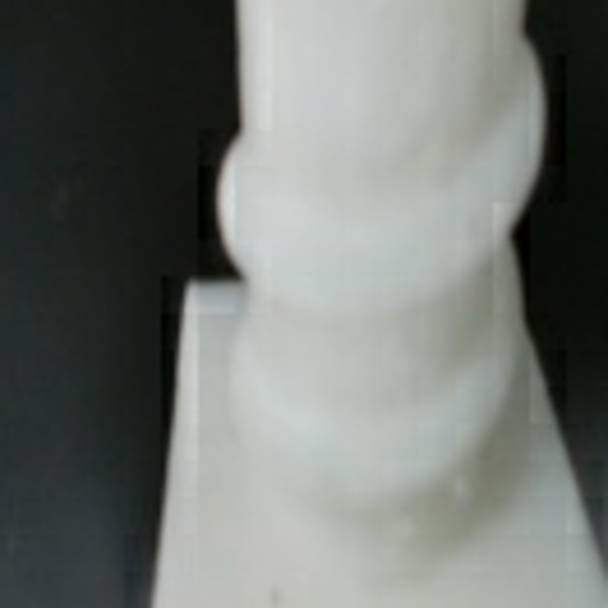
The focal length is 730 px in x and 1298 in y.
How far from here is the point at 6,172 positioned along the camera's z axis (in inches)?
3.31

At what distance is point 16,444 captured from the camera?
9.0 centimetres

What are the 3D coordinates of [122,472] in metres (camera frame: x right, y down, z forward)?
(-0.023, 0.012, 0.091)

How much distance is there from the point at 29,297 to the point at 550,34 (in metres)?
0.063

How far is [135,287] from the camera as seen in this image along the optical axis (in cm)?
8.7

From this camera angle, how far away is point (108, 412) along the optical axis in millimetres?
90

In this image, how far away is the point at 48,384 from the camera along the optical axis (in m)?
0.089

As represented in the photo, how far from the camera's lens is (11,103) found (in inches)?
3.26

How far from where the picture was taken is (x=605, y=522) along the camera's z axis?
95 mm

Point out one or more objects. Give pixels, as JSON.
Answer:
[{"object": "white stool leg", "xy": [384, 564]}]

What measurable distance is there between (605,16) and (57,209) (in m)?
0.064

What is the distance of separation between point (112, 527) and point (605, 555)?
65mm

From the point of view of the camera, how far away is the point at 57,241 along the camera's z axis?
0.086 m

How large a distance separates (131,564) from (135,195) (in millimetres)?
27

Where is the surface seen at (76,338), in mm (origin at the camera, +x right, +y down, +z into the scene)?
(-27, 2, 88)
